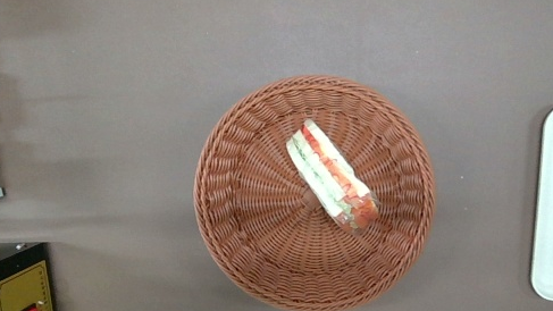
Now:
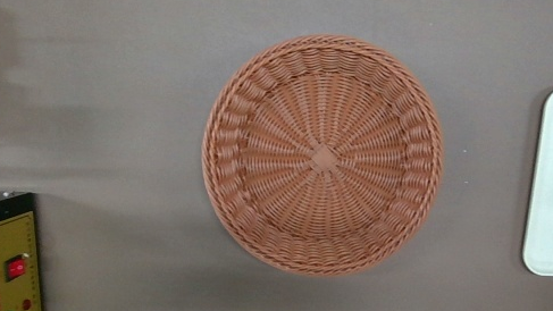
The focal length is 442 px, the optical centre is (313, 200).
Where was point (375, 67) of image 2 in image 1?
[359, 103]
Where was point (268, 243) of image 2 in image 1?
[265, 282]
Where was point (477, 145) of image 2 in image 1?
[474, 171]
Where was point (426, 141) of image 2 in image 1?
[416, 173]
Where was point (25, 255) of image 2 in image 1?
[39, 303]
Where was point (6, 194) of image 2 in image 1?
[18, 247]
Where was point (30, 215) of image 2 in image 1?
[42, 264]
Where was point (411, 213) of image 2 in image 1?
[406, 246]
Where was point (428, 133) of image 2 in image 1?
[417, 165]
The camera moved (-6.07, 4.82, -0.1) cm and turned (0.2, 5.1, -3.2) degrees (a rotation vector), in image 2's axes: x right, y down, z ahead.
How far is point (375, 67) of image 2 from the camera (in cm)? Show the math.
Same point in image 1: (359, 103)
Lens distortion: small
Without the rotation = (359, 103) rotated by (-0.2, -5.1, 3.2) degrees = (325, 107)
Disparity in x = 325 - 375 = -50 px
Pixels from centre = 325 - 313 = 12 px
Depth = (focal length × move right - pixels from centre × move ahead) / disparity = (442 × (-6.07) - 12 × (-0.1)) / (-50) = (-2682.94 - (-1.2)) / (-50) = -2681.74 / (-50) = 53.6 cm
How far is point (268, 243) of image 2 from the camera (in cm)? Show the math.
Same point in image 1: (265, 282)
Lens distortion: small
Without the rotation = (265, 282) rotated by (-0.2, -5.1, 3.2) degrees = (220, 281)
Disparity in x = 220 - 268 = -48 px
Pixels from centre = 220 - 313 = -93 px
Depth = (focal length × move right - pixels from centre × move ahead) / disparity = (442 × (-6.07) - (-93) × (-0.1)) / (-48) = (-2682.94 - 9.3) / (-48) = -2692.24 / (-48) = 56.1 cm
